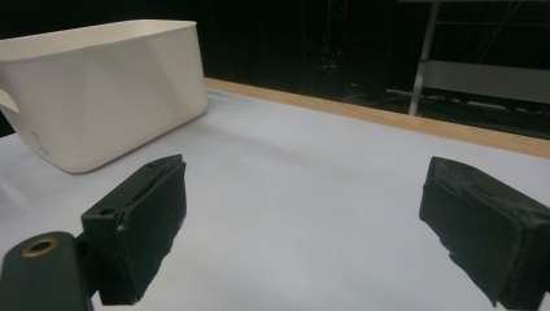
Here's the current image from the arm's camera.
* **pixel of the basket:** (97, 91)
* **shallower of the spot at (217, 27) and the spot at (457, 196):** the spot at (457, 196)
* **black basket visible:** N
